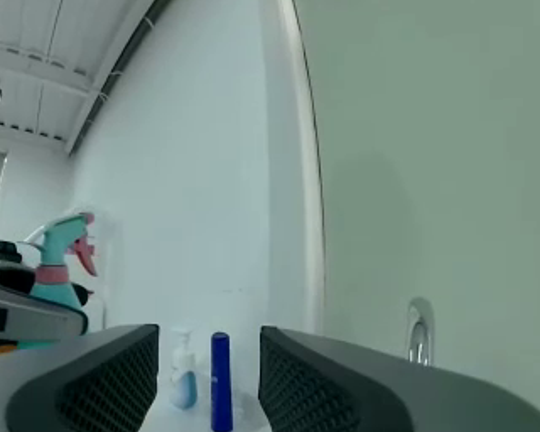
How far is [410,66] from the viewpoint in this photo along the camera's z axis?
0.535m

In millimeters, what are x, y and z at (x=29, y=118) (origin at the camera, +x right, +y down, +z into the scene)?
(-3327, -1407, 2458)

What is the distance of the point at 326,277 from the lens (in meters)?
0.608

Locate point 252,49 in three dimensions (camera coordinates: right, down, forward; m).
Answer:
(-0.032, -0.462, 0.637)

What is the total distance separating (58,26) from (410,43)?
8.230 feet

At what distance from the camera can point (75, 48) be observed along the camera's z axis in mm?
1625

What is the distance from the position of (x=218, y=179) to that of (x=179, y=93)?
51.6cm

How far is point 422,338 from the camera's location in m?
0.195

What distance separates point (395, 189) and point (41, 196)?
14.450 feet

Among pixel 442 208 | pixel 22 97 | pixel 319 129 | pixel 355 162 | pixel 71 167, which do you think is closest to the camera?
pixel 442 208

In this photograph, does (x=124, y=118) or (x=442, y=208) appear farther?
(x=124, y=118)

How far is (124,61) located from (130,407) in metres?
2.573

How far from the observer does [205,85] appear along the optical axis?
0.776 meters

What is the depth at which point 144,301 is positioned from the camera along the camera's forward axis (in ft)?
2.677

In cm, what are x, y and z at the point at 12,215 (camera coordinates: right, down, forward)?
(-368.9, 1.3, 253.9)

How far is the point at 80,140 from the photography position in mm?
3010

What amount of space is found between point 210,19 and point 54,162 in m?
3.914

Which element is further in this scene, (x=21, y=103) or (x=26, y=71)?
(x=21, y=103)

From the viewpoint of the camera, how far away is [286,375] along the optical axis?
0.268 ft

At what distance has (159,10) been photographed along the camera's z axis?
4.583 ft

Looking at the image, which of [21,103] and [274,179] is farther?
[21,103]

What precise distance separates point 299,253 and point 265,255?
0.340ft

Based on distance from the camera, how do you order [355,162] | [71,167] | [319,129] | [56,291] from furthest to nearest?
[71,167], [319,129], [355,162], [56,291]
